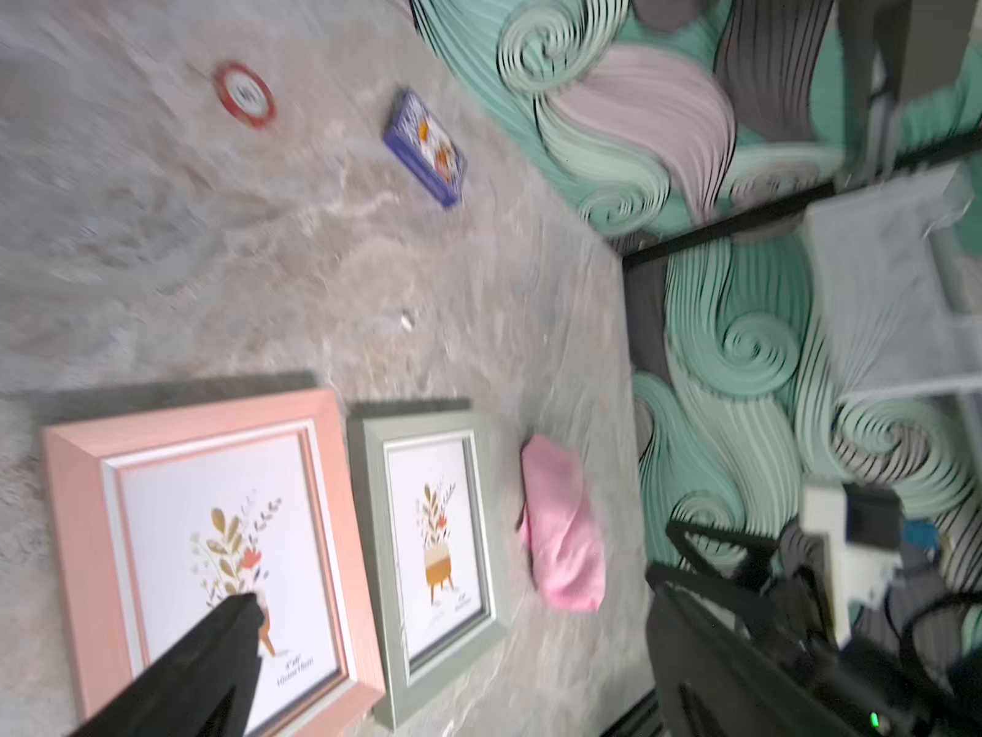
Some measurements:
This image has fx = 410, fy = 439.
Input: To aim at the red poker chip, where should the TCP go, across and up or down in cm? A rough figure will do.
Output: 14 cm left and 12 cm up.
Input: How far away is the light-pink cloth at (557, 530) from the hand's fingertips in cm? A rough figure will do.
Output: My estimate: 37 cm.
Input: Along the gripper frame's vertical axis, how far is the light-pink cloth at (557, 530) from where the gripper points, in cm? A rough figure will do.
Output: It's 25 cm down.
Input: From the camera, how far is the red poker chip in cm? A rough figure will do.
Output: Looks like 28 cm.
